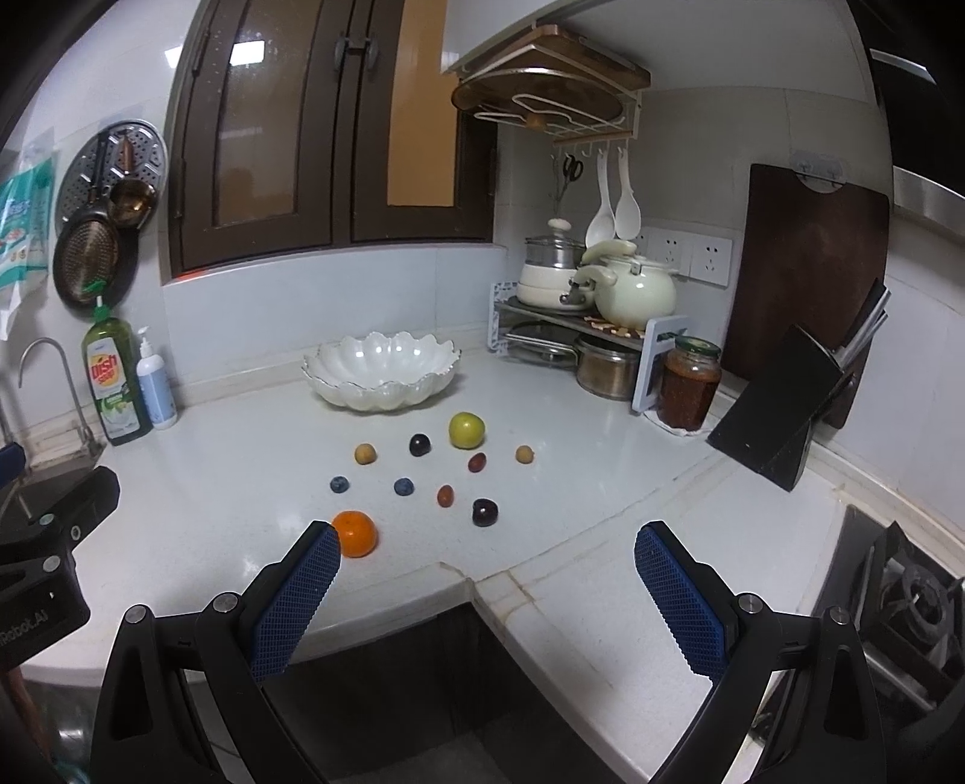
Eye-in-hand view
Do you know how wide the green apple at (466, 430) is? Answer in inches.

Probably around 1.9 inches.

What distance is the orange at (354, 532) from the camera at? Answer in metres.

That's 0.316 metres.

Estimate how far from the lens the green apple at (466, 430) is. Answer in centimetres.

Approximately 48.5 centimetres.

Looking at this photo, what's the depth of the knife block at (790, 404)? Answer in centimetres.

The camera is 39.9 centimetres from the knife block at (790, 404).

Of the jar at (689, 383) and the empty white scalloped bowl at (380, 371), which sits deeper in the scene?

The empty white scalloped bowl lies farther out.

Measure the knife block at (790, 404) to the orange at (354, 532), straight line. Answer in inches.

The distance is about 22.5 inches.

